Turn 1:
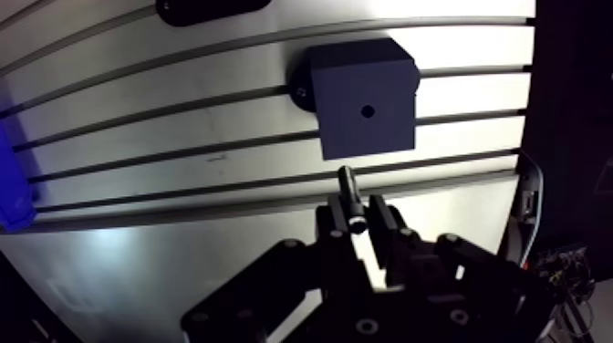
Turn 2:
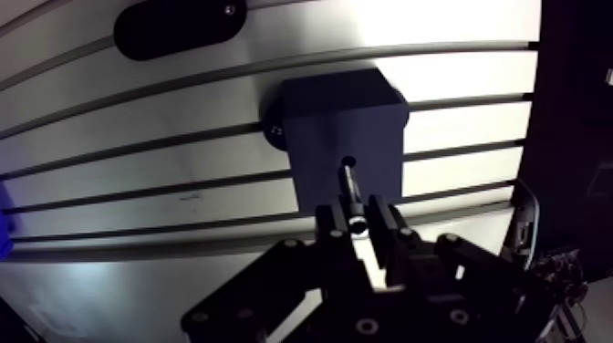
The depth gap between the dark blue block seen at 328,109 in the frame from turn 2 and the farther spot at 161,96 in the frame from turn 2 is 61 mm.
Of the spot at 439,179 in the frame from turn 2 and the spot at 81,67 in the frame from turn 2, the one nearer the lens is the spot at 81,67 in the frame from turn 2.
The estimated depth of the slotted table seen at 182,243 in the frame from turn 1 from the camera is 413 mm.
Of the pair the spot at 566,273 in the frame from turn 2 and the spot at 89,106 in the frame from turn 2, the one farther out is the spot at 566,273 in the frame from turn 2.
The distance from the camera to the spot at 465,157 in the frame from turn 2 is 307 mm.
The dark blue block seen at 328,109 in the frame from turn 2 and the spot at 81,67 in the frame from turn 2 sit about 212 mm from each other.
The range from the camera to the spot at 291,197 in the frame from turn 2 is 330 mm.
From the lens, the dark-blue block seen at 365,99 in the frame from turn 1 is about 243 mm away.
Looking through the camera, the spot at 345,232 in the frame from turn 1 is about 137 mm away.
